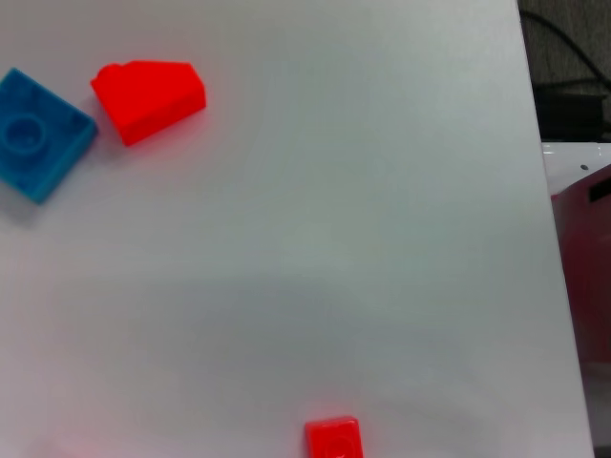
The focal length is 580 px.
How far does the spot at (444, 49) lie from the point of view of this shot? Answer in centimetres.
22.5 centimetres, roughly.
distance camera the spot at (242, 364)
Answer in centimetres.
Somewhere near 19.0 centimetres.
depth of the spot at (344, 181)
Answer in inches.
Depth: 8.2 inches.
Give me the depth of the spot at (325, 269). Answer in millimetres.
About 200 millimetres from the camera.
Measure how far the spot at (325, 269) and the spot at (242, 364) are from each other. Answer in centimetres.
The distance is about 4.2 centimetres.
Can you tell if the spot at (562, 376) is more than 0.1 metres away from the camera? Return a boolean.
True
